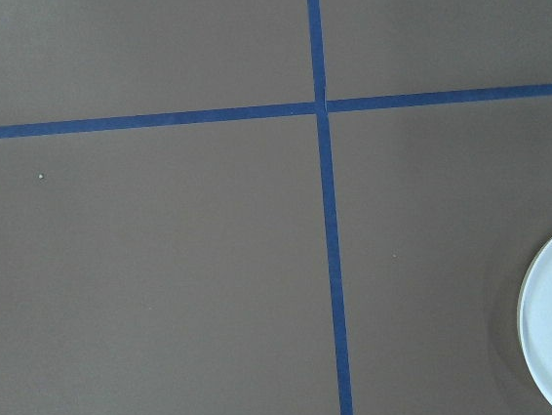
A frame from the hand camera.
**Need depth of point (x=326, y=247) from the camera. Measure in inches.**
14.5

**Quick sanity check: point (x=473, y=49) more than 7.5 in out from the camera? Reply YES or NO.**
YES

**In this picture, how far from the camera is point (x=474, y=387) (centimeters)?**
36.9

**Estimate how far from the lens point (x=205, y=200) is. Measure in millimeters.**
368

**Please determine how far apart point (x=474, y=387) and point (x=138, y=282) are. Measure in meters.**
0.284

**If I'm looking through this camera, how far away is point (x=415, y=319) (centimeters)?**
36.9

